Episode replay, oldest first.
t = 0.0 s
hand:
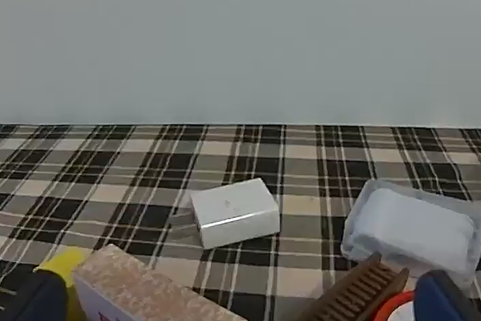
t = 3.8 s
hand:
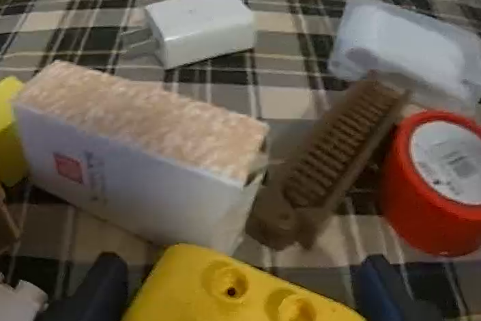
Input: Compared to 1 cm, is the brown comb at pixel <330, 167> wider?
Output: Yes.
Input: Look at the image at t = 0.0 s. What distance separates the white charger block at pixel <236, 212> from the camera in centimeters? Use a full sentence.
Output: The estimated depth of the white charger block at pixel <236, 212> from the camera is 24.1 cm.
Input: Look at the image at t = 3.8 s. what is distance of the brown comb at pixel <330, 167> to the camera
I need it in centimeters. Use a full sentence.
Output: From the lens, the brown comb at pixel <330, 167> is about 14.8 cm away.
